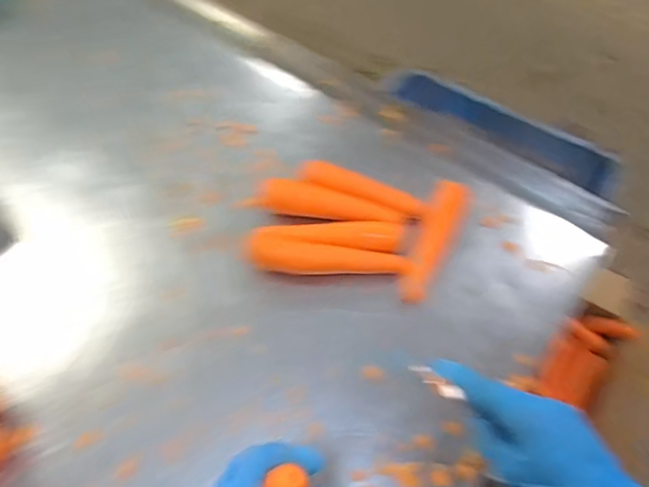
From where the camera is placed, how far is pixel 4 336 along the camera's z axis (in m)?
0.612

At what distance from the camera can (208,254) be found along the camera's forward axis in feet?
2.152

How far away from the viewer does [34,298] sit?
63.6cm

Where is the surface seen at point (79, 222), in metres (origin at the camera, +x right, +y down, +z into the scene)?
(-0.329, -0.029, 0.676)

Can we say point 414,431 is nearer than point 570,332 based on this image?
Yes

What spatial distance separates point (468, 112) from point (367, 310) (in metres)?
0.773

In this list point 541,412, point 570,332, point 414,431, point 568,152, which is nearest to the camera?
point 541,412

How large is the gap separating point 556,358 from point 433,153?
0.868 m

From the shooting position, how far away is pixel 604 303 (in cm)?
126.8

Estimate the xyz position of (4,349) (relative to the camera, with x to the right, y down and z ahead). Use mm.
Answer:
(-379, 126, 604)

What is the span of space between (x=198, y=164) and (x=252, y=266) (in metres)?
0.190

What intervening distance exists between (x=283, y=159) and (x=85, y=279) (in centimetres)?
30.4

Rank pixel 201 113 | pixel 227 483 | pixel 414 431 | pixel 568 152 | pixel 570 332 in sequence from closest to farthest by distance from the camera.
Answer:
1. pixel 227 483
2. pixel 414 431
3. pixel 201 113
4. pixel 568 152
5. pixel 570 332

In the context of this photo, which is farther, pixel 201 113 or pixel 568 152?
pixel 568 152

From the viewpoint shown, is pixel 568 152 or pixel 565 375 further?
pixel 565 375

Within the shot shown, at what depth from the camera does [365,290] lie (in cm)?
59.8

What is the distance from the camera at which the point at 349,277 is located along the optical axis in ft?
2.001

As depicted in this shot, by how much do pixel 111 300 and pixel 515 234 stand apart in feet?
1.752

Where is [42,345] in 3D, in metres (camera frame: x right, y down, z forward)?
(-0.335, 0.122, 0.604)

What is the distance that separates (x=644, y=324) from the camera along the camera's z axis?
130.9cm

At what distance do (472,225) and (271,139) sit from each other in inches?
12.55

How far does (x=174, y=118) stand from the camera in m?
0.770

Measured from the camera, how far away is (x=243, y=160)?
709 mm
